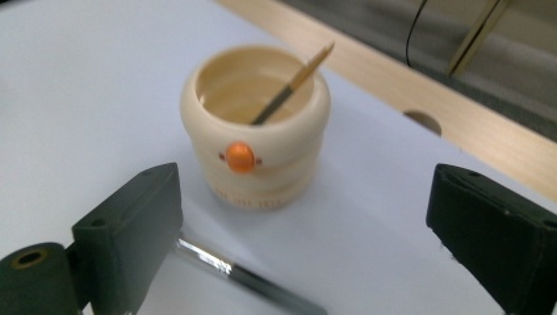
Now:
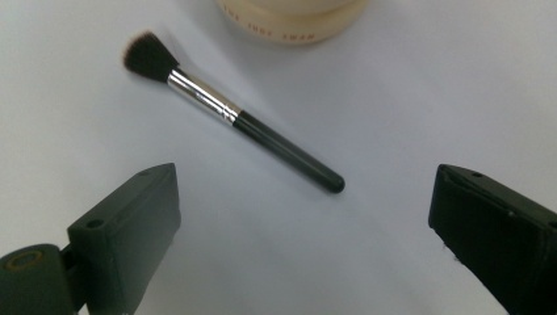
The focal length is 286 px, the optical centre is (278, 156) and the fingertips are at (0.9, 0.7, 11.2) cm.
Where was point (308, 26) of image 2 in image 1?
[275, 195]
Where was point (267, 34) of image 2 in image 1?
[248, 204]
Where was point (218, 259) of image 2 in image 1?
out of view
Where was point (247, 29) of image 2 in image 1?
[234, 204]
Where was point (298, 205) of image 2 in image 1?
out of view
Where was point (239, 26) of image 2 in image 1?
[229, 203]
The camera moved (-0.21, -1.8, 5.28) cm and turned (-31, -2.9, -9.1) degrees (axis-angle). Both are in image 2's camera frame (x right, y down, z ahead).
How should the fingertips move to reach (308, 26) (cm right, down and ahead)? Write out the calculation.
Same point in image 1: (275, 195)
Lens distortion: small
Corrected for the turn = (275, 195) rotated by (31, 2.9, 9.1) degrees = (297, 34)
Parallax in x = 297 - 308 = -11 px
Pixels from centre = 297 - 278 = 19 px
Depth = (focal length × move right - pixels from centre × move ahead) / parallax = (286 × (-0.21) - 19 × 5.28) / (-11) = (-60.06 - 100.32) / (-11) = -160.38 / (-11) = 14.6 cm
Right of the camera = (x - centre x) × depth / focal length = (308 - 278) × 14.6 / 286 = 1.5 cm
Down from the camera = (y - centre y) × depth / focal length = (26 - 156) × 14.6 / 286 = -6.6 cm
Offset = (right, down, depth) - fingertips = (1.5, -6.6, 14.6) - (0.9, 0.7, 11.2) = (0.6, -7.3, 3.4) cm
Between the fingers? no
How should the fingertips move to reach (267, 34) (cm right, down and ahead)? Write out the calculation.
Same point in image 1: (248, 204)
Lens distortion: small
Corrected for the turn = (248, 204) rotated by (31, 2.9, 9.1) degrees = (267, 40)
Parallax in y = 40 - 34 = 6 px, too small to triangulate
Depth ≈ 15.8 cm
Right of the camera = (x - centre x) × depth / focal length = (267 - 278) × 15.8 / 286 = -0.6 cm
Down from the camera = (y - centre y) × depth / focal length = (34 - 156) × 15.8 / 286 = -6.7 cm
Offset = (right, down, depth) - fingertips = (-0.6, -6.7, 15.8) - (0.9, 0.7, 11.2) = (-1.5, -7.4, 4.6) cm
Between the fingers? no
